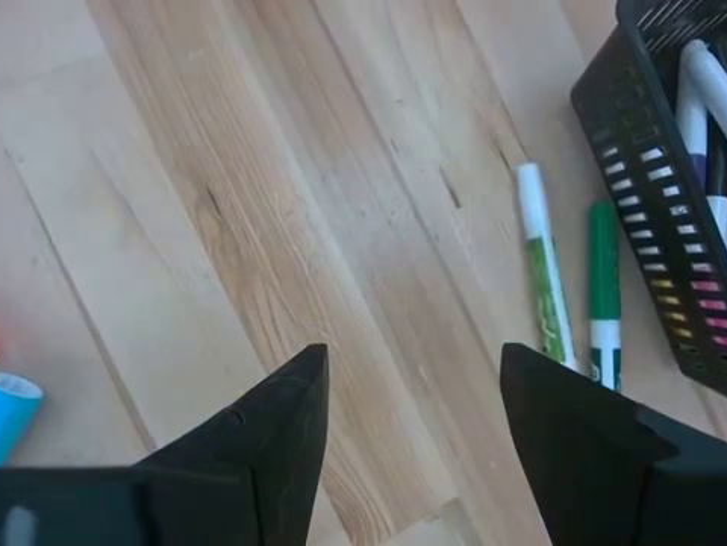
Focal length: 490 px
How far is point [3, 144] from me, looking through this camera? Roughly is fine.

roughly 17cm

please estimate depth for point [612, 172]
Roughly is fine.

roughly 20cm

Find the real distance, not the image one, between point [658, 128] and point [3, 144]. Roughly is fine.

roughly 22cm

Looking at this photo, what's the depth of point [567, 293]? Roughly is fine.

roughly 20cm

what depth is point [244, 378] at
Roughly is fine.

roughly 17cm

Estimate how far from the lens point [24, 126] is. Roughly is fine.

roughly 17cm

